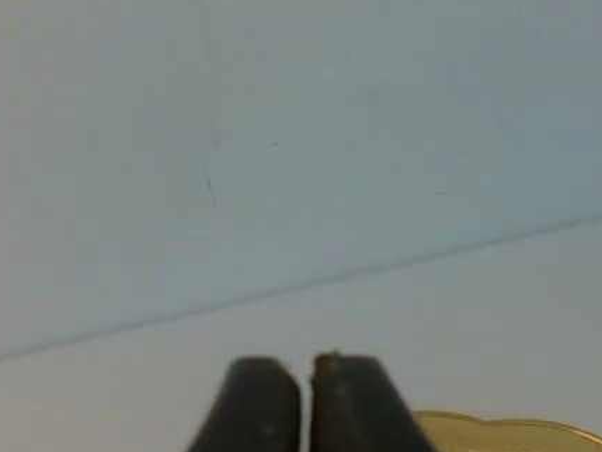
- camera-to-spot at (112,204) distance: 0.703 m
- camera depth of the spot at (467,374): 0.760 m
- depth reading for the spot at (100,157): 0.681 m
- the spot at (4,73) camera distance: 0.626 m
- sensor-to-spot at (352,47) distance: 0.704 m
